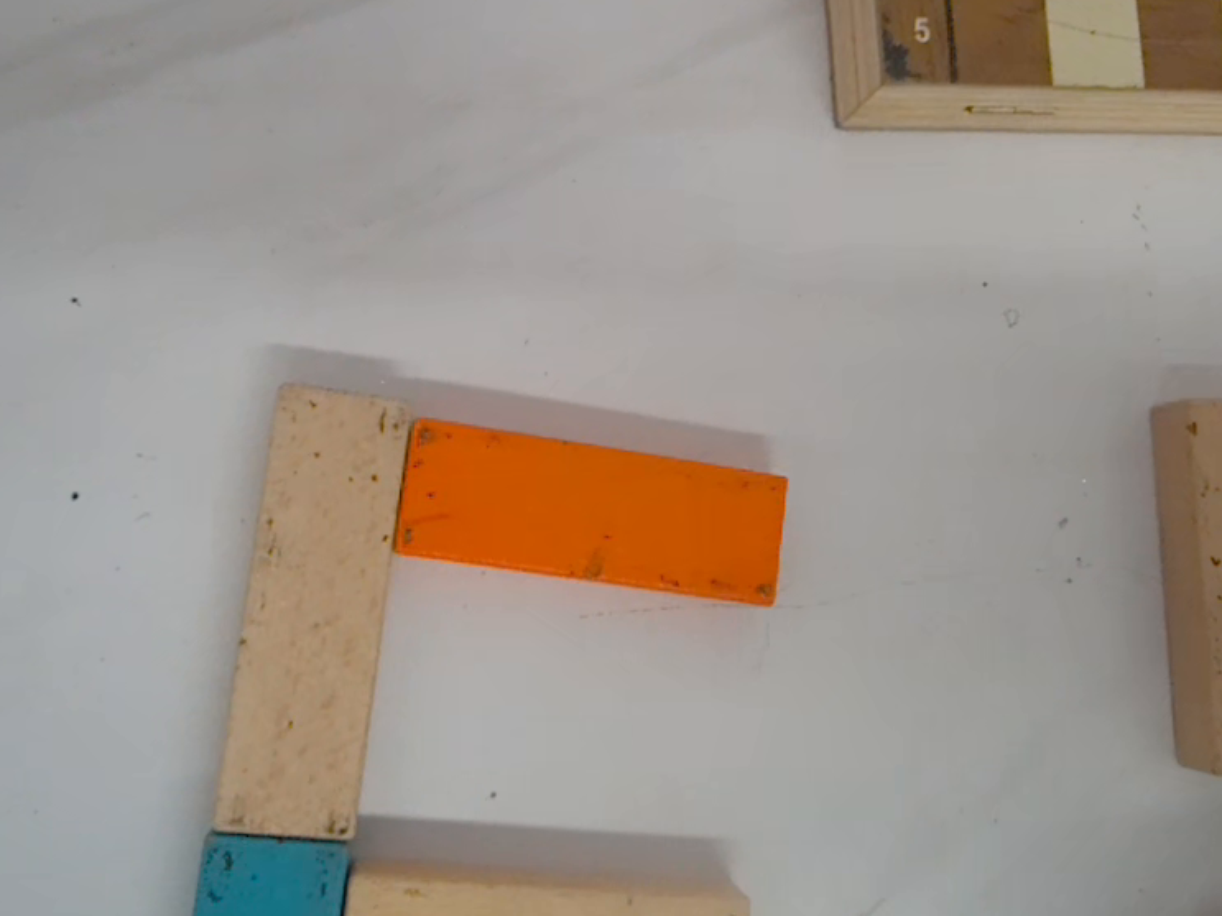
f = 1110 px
**Question:** Okay, and how long is the orange block at (527,504), in mm?
**Answer:** approximately 88 millimetres

**Question:** depth of the orange block at (527,504)
(in mm)
**Answer:** approximately 250 millimetres

**Question:** Estimate depth: the teal bar at (275,880). (in mm)
**Answer:** approximately 230 millimetres

